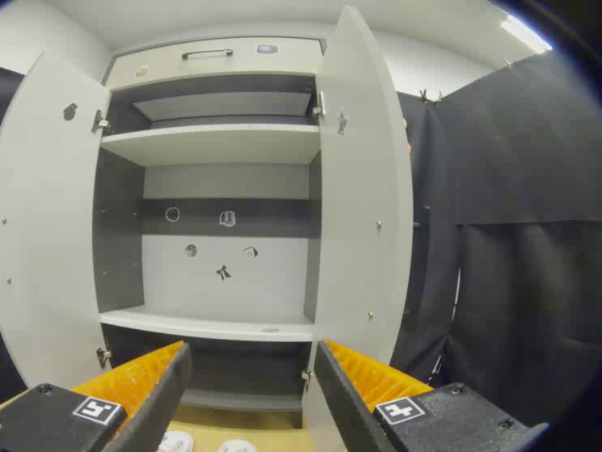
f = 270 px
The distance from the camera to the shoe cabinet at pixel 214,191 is 696 mm.
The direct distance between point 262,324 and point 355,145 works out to 458 mm.
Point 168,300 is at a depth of 667 mm.
